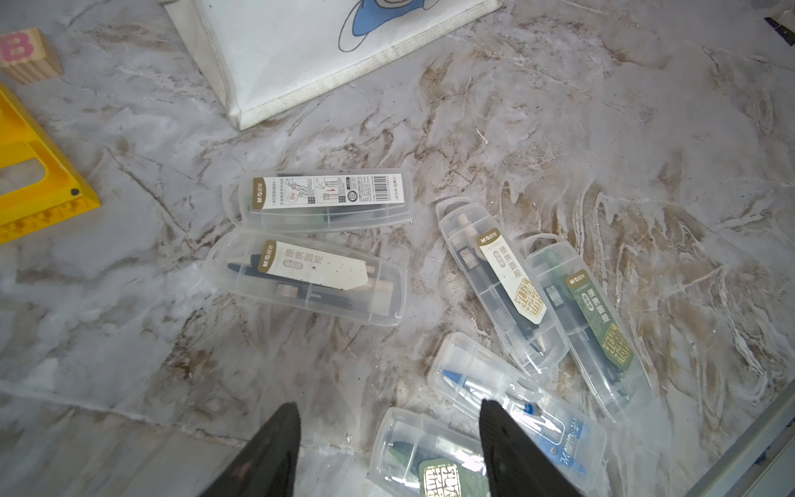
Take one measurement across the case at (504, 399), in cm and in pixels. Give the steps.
Actual size ≈ 14.1 cm
Edge pixels: (437, 355), (601, 463)
Size in pixels = sqrt((601 - 437)^2 + (463 - 355)^2) = 196 px
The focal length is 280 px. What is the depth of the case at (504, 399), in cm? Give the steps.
Depth = focal length * actual size / size in pixels = 280 * 14.1 / 196 = 20.1 cm
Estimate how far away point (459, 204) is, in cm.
23.4
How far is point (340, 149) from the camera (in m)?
0.241
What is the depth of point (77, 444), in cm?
16.4
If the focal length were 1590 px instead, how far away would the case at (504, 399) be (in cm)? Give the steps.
Depth = focal length * actual size / size in pixels = 1590 * 14.1 / 196 = 114.4 cm
